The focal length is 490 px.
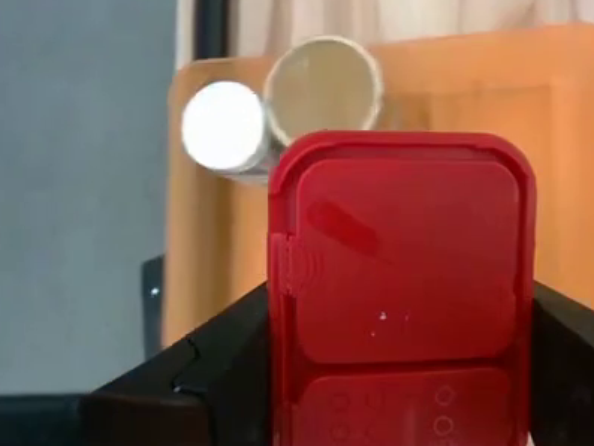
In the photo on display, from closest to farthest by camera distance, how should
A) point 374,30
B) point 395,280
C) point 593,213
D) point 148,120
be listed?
1. point 395,280
2. point 593,213
3. point 374,30
4. point 148,120

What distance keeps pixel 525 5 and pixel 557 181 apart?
0.395 feet

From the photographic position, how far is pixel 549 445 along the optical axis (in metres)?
0.078

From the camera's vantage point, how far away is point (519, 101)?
0.299 metres

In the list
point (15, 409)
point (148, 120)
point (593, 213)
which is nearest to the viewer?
point (15, 409)

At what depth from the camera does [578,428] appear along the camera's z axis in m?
0.070

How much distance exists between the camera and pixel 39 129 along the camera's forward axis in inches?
51.29

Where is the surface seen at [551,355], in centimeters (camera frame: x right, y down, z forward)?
(4.3, 2.2, 7.7)

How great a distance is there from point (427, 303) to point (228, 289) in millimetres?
283

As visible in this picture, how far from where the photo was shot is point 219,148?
0.814 ft

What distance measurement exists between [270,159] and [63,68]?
1231mm

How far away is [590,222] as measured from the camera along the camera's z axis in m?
0.281

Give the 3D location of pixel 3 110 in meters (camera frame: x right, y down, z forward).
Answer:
(-0.755, -0.295, 1.343)

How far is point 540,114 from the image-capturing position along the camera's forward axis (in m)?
0.294

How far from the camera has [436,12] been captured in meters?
0.323

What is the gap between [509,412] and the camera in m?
0.087

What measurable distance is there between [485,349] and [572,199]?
9.68 inches

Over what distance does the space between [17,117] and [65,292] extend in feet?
1.565

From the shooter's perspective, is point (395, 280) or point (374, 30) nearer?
point (395, 280)

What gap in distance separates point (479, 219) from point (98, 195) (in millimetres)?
1252

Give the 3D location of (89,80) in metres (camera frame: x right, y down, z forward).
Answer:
(-0.507, -0.354, 1.251)

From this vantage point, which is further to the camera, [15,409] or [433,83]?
[433,83]

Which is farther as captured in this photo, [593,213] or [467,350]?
[593,213]
